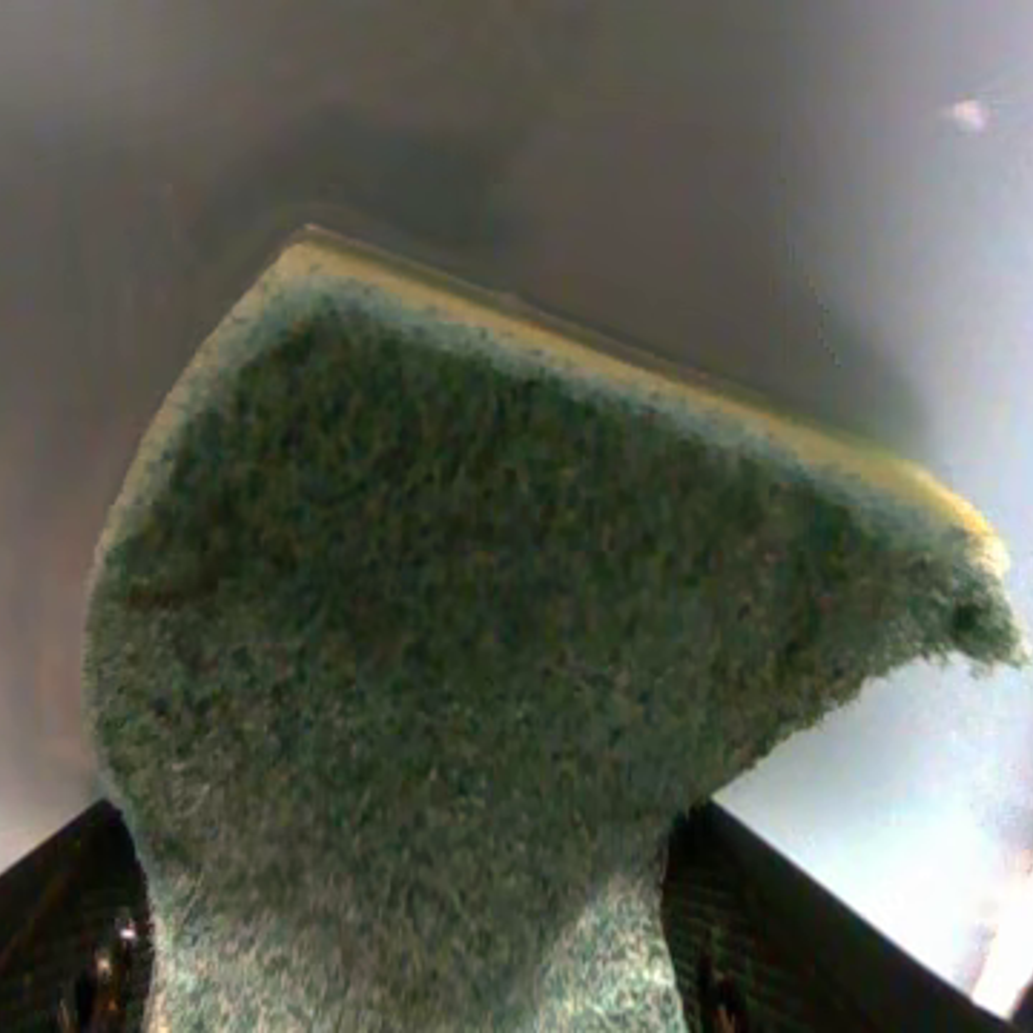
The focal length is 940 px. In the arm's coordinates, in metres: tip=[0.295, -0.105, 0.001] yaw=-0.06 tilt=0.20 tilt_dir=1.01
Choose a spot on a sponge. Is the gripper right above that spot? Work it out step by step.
Sponge: at (486, 632)
Spot straight below the gripper: (399, 847)
Offset right in the image ≈ 0.006 m
Offset up in the image ≈ 0.028 m
Image right, in the arm's axes = (cos(yaw), sin(yaw)) = (cos(-0.06), sin(-0.06)) = (0.998, -0.060)
Image up, in the arm's axes = (-sin(yaw), cos(yaw)) = (0.060, 0.998)
Move = offset right · image right + offset up · image up = 0.006 · (0.998, -0.060) + 0.028 · (0.060, 0.998) = (0.008, 0.028) m
Goal = tip + move = (0.295, -0.105) + (0.008, 0.028) = (0.303, -0.077) m
Length of the move = √(0.008² + 0.028²) = 0.029 m
Lined up (within 0.02 m)? 0.029 ≥ 0.02, so no
